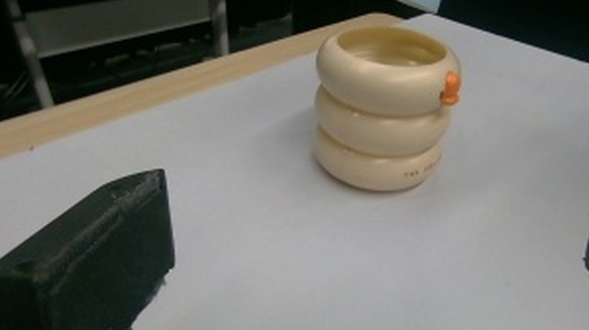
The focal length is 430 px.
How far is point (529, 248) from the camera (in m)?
0.287
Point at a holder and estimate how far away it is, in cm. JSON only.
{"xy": [383, 107], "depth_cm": 27.4}
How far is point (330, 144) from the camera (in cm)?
31.1
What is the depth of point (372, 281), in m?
0.253
